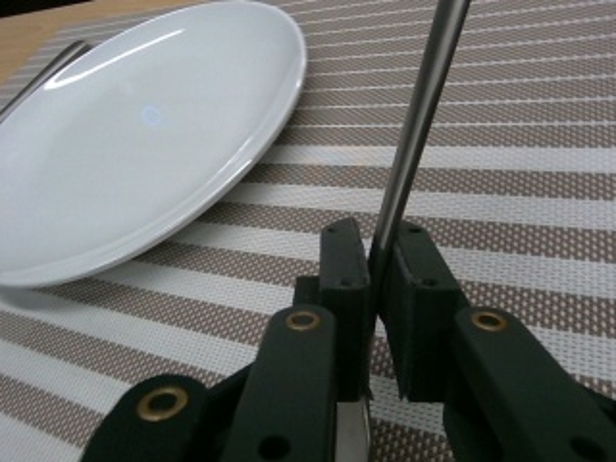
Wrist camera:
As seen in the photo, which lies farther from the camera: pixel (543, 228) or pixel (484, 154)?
pixel (484, 154)

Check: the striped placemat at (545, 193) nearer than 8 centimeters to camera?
no

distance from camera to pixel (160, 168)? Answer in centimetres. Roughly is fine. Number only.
21

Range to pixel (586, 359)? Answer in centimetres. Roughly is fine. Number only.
10

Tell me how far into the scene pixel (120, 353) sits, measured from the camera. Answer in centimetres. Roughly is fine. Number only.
16

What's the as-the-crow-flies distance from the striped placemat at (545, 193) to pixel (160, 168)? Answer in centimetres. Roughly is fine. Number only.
17

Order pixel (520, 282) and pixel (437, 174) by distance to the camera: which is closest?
pixel (520, 282)

